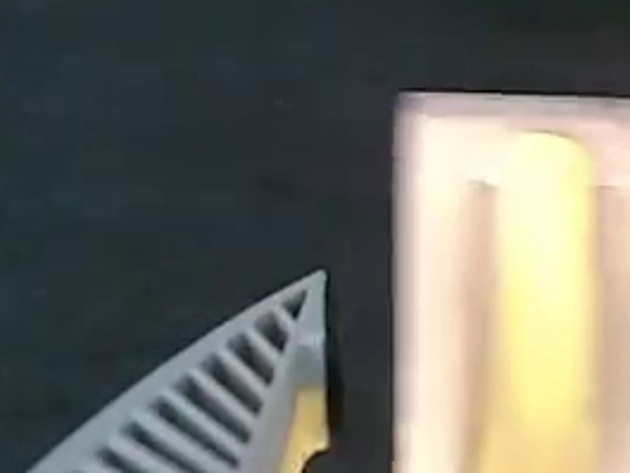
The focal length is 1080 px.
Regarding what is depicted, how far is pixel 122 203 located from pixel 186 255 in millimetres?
12

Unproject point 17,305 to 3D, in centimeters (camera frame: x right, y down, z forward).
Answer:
(-4.5, 1.0, 17.0)

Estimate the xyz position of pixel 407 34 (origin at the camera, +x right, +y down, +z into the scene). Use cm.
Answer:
(1.2, -2.7, 14.2)

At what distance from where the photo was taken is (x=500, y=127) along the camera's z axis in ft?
0.480

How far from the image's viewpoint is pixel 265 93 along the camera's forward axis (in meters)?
0.148

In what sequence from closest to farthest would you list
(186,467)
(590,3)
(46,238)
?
1. (186,467)
2. (590,3)
3. (46,238)

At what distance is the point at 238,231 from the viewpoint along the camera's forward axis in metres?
0.160

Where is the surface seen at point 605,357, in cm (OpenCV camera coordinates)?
(4.5, 1.9, 16.7)

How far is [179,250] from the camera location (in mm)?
162

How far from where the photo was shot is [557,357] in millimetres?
164

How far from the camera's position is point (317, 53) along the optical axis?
0.473ft

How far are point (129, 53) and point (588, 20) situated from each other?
0.061 metres

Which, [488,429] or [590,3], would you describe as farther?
[488,429]

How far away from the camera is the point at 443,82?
0.476 ft

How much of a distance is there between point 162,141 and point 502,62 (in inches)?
1.92

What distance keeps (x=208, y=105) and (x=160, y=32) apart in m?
0.012

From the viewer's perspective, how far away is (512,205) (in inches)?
5.96

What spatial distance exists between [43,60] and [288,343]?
0.058 m

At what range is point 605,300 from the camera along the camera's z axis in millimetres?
161

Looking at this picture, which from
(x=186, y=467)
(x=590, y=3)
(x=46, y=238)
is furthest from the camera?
(x=46, y=238)

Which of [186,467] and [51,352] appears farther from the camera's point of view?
[51,352]

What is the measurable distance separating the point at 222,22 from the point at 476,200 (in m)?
0.043

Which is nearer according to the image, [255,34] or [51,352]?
[255,34]
